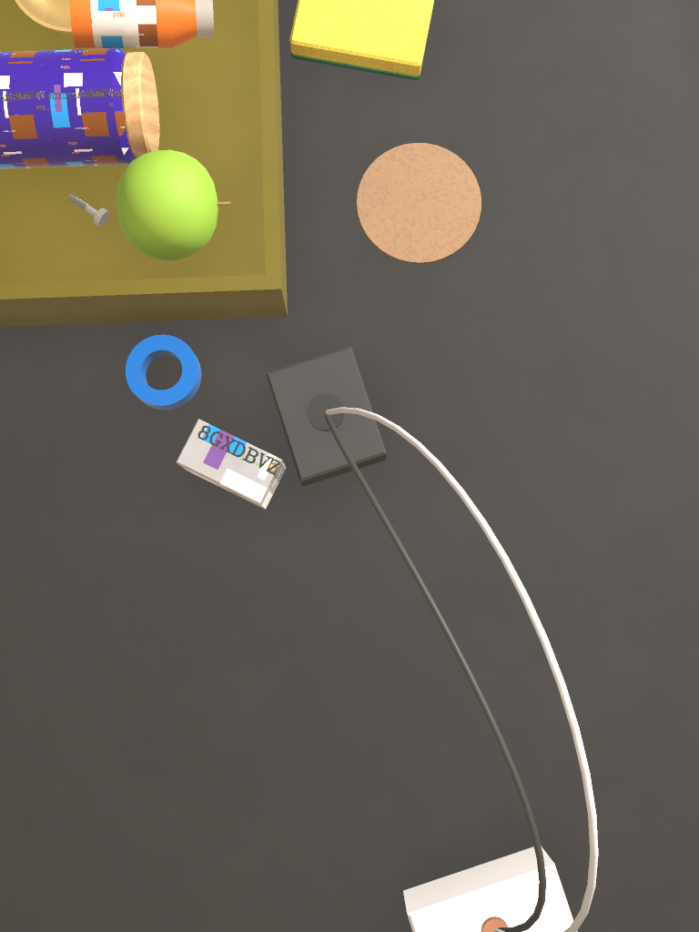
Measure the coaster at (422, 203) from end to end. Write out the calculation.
Real size ~ 10.0 cm
Edge pixels: (357, 203), (481, 203)
Apparent size = 481 - 357 = 124 px
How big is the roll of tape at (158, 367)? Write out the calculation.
Real size ~ 6.0 cm
Edge pixels: (136, 345), (191, 399)
Apparent size = sqrt((191 - 136)**2 + (399 - 345)**2) = 77 px
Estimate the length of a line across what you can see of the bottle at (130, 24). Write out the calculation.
Real size ~ 10.4 cm
Edge pixels: (71, 24), (213, 24)
Apparent size = 213 - 71 = 142 px
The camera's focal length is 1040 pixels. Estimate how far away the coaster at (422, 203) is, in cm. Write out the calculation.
Distance from the camera = focal length * real size / apparent size = 1040 * 10.0 / 124 = 83.9 cm
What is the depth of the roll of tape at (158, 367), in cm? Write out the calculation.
Distance from the camera = focal length * real size / apparent size = 1040 * 6.0 / 77 = 81.0 cm
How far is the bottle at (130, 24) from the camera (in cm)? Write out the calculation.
Distance from the camera = focal length * real size / apparent size = 1040 * 10.4 / 142 = 76.2 cm
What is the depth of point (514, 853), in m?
0.781
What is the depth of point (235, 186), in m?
0.847
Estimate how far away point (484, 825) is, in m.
0.786
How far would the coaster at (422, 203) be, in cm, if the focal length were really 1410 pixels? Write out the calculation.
Distance from the camera = focal length * real size / apparent size = 1410 * 10.0 / 124 = 113.7 cm
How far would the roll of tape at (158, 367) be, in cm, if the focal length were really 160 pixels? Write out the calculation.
Distance from the camera = focal length * real size / apparent size = 160 * 6.0 / 77 = 12.5 cm
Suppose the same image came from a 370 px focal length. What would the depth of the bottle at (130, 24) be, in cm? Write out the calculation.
Distance from the camera = focal length * real size / apparent size = 370 * 10.4 / 142 = 27.1 cm
